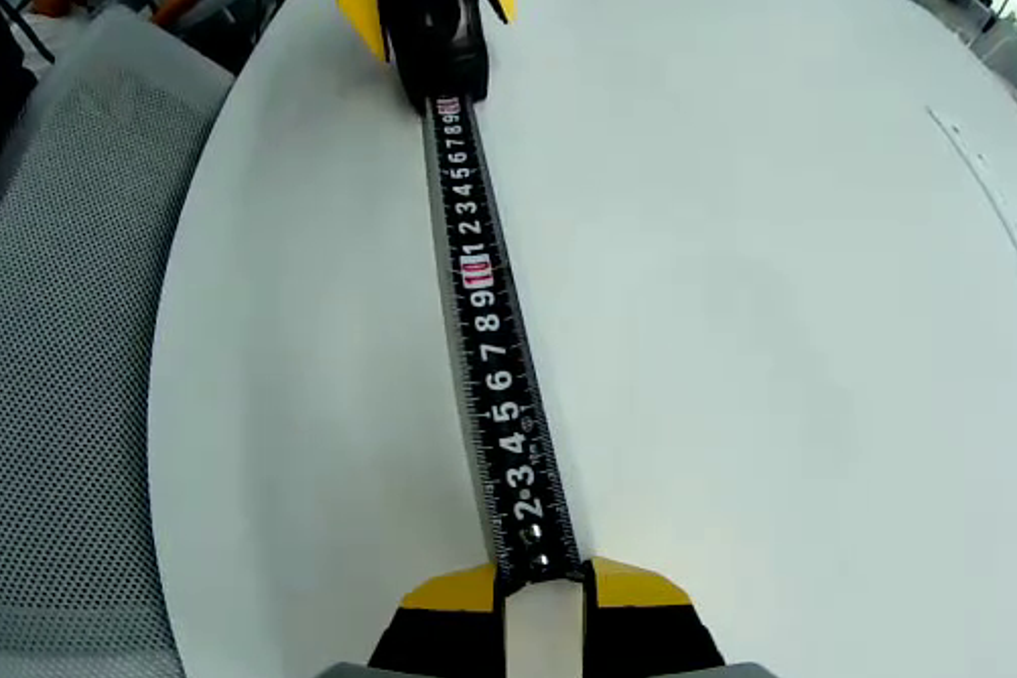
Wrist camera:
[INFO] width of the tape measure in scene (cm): 2
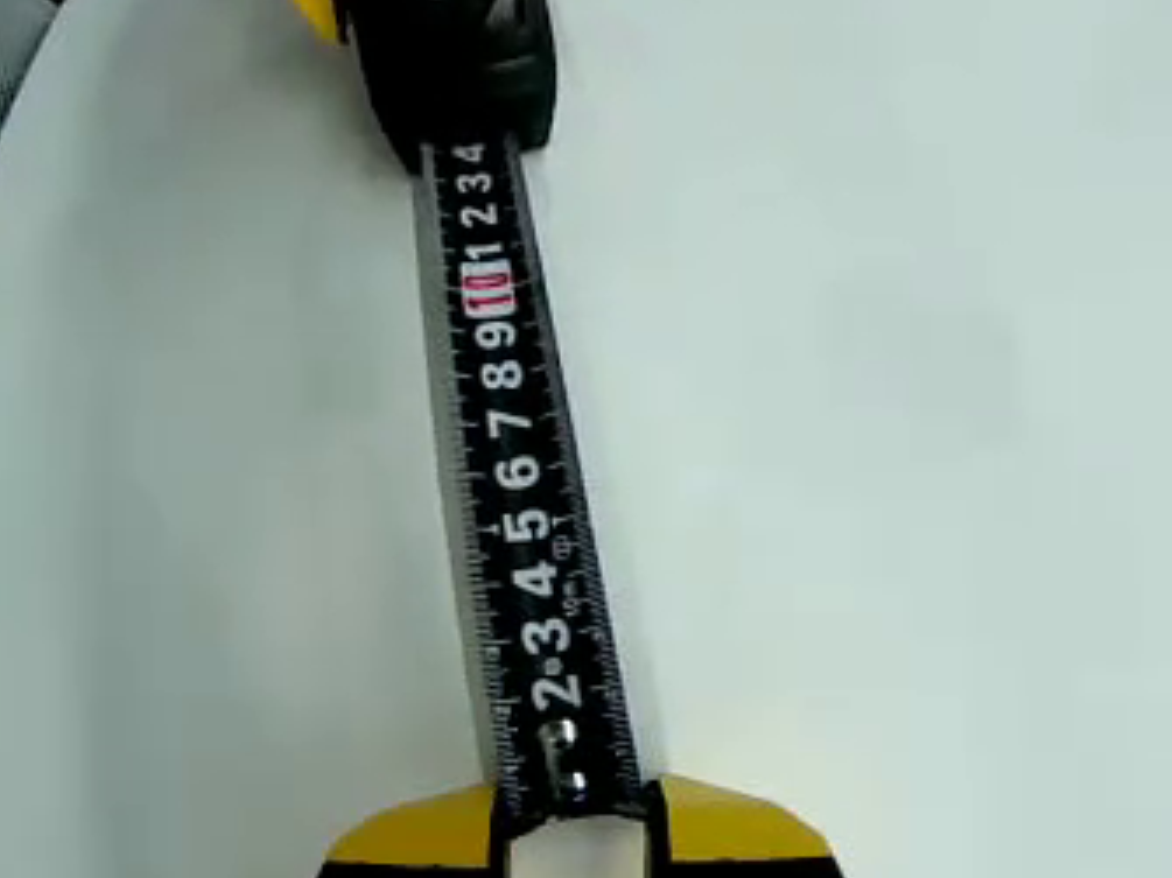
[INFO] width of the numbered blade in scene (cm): 2
